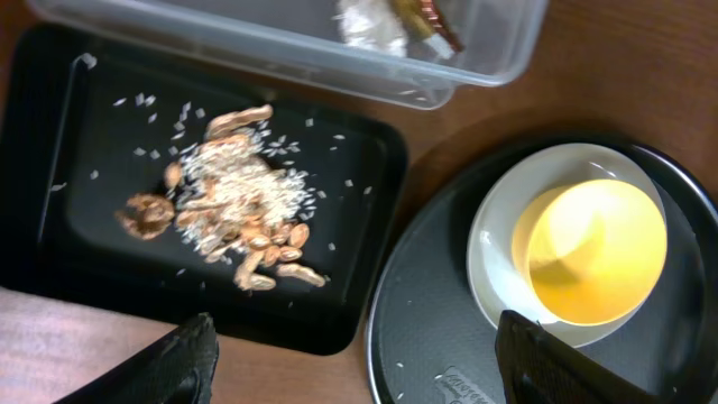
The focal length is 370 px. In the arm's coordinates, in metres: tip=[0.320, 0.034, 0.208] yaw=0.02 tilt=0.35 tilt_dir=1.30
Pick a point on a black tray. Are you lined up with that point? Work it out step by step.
Black tray: pixel (75, 262)
Where the gripper would land: (331, 212)
Offset right in the image ≈ -0.206 m
Offset up in the image ≈ -0.039 m
Image right, in the arm's axes = (cos(yaw), sin(yaw)) = (cos(0.02), sin(0.02)) = (1.000, 0.020)
Image up, in the arm's axes = (-sin(yaw), cos(yaw)) = (-0.020, 1.000)
Move = offset right * image right + offset up * image up = -0.206 * (1.000, 0.020) + (-0.039) * (-0.020, 1.000) = (-0.205, -0.043) m
Target = tip + move = (0.320, 0.034) + (-0.205, -0.043) = (0.115, -0.009) m
Distance to move = sqrt((-0.205)^2 + (-0.043)^2) = 0.209 m
Lined up (within 0.02 m)? 0.209 >= 0.02, so no
